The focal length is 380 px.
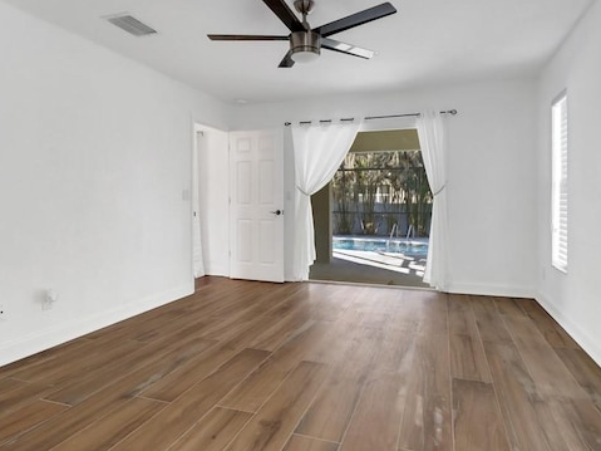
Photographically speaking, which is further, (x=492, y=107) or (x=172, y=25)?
(x=492, y=107)

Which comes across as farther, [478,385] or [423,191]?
[423,191]

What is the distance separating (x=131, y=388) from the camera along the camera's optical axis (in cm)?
239

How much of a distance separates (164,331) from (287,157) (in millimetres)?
2879

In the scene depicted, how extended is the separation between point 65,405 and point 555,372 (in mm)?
2964

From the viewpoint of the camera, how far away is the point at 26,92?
291cm

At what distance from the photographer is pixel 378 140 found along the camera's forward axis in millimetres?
7185

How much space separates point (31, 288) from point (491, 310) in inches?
160

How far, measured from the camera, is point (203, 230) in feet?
19.8

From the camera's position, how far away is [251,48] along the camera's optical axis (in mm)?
3453

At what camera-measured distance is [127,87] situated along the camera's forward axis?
3.79 meters

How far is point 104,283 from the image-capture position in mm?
3630

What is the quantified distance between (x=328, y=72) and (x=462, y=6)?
1682mm

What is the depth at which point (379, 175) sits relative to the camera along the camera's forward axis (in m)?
8.64

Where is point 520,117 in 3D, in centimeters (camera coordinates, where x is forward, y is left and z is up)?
(428, -257, 126)

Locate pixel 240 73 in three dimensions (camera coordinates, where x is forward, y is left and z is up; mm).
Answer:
(4152, 644, 1648)

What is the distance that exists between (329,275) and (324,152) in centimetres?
216

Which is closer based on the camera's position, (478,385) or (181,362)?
(478,385)

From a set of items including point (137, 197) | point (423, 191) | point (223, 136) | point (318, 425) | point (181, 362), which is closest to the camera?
point (318, 425)

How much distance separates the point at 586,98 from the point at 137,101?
3.96 meters

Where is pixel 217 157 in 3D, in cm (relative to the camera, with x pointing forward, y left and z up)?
(582, 123, 102)

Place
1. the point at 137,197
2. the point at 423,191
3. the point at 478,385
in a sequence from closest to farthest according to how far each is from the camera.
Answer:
the point at 478,385
the point at 137,197
the point at 423,191

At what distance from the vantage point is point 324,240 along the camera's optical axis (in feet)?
25.5
